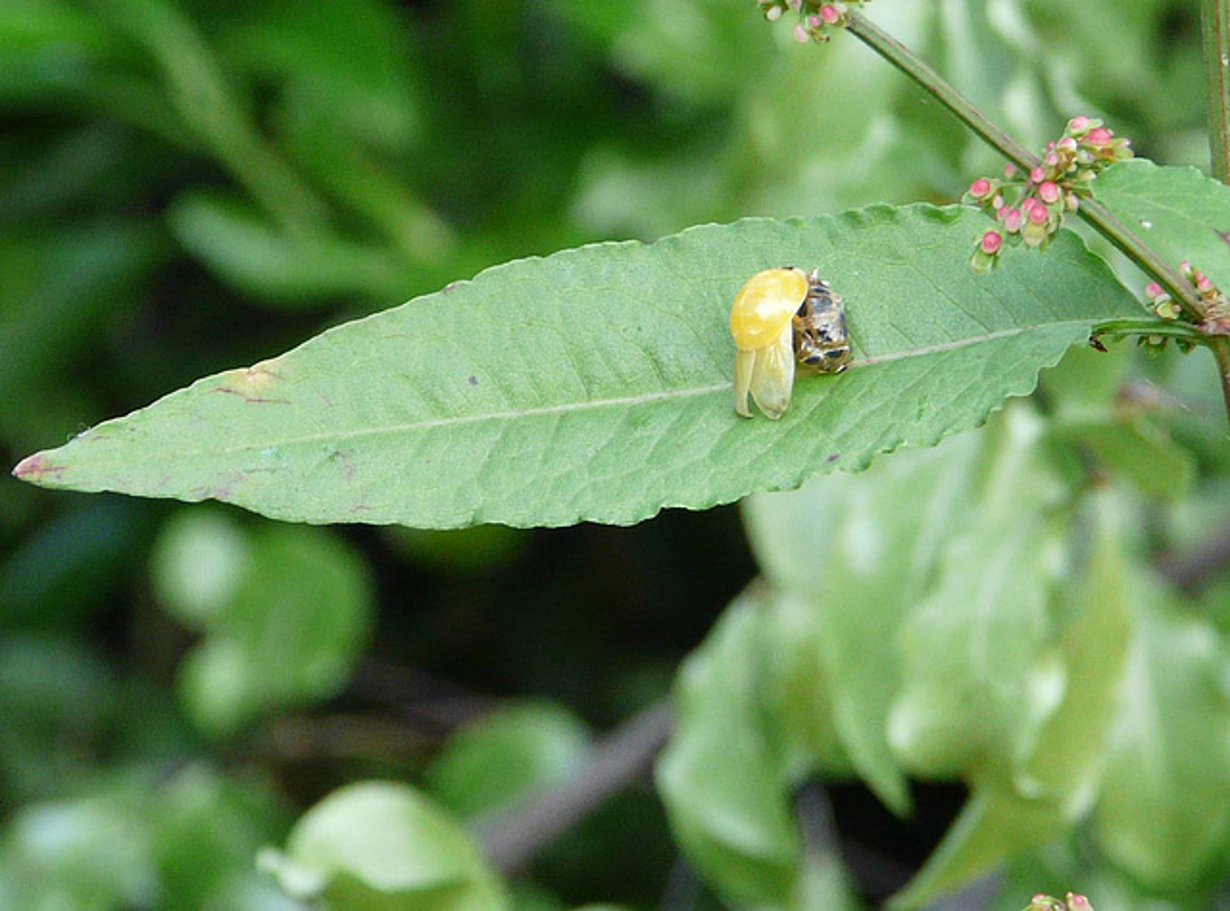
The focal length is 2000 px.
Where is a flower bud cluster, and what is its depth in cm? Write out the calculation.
Position in the image: (1042, 189)
Opposite edges: (971, 260), (1111, 131)
Size in the image = sqrt((1111 - 971)^2 + (260 - 131)^2) = 190 px
Actual size: about 1.3 cm
Depth = focal length * actual size / size in the image = 2000 * 1.3 / 190 = 13.7 cm
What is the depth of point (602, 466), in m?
0.134
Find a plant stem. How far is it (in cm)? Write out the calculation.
Position in the image: (938, 89)
Opposite edges: (850, 20), (1038, 162)
Size in the image = sqrt((1038 - 850)^2 + (162 - 20)^2) = 236 px
Actual size: about 1.5 cm
Depth = focal length * actual size / size in the image = 2000 * 1.5 / 236 = 12.7 cm
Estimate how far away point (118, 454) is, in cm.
12.8
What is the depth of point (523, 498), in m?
0.133
